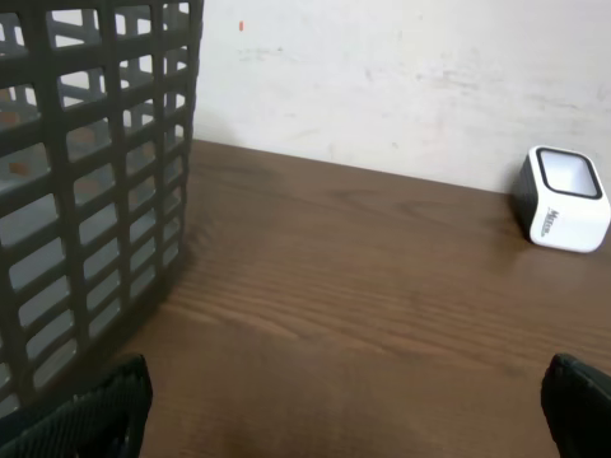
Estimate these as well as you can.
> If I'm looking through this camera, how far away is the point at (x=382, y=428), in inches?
It's 10.3 in away.
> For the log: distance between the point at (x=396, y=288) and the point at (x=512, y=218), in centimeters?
Around 24.5 cm, point to point.
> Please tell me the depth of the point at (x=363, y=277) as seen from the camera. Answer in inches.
Depth: 15.4 in.
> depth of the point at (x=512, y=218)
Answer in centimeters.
Maybe 52.3 cm.
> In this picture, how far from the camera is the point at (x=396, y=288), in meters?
I'd say 0.382 m.
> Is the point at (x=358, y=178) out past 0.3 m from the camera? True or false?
true
